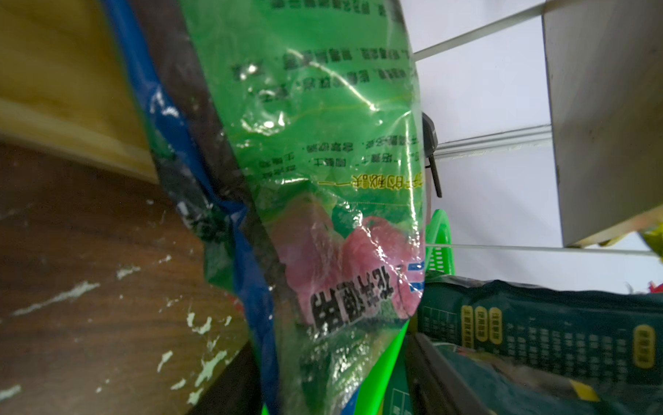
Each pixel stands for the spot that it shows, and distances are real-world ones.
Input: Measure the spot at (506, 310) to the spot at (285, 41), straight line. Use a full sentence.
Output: The estimated distance from the spot at (285, 41) to the spot at (506, 310) is 25.3 cm.
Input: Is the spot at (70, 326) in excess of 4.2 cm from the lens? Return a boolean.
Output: True
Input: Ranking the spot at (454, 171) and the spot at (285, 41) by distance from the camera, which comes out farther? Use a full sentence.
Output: Between the spot at (285, 41) and the spot at (454, 171), the one that lies farther from the camera is the spot at (454, 171).
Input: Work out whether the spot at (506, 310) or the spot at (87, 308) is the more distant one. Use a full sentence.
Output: As for the spot at (506, 310) and the spot at (87, 308), the farther away is the spot at (506, 310).
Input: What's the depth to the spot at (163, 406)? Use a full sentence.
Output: The spot at (163, 406) has a depth from the camera of 13.2 cm.
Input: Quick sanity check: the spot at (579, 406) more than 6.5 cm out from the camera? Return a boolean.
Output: True
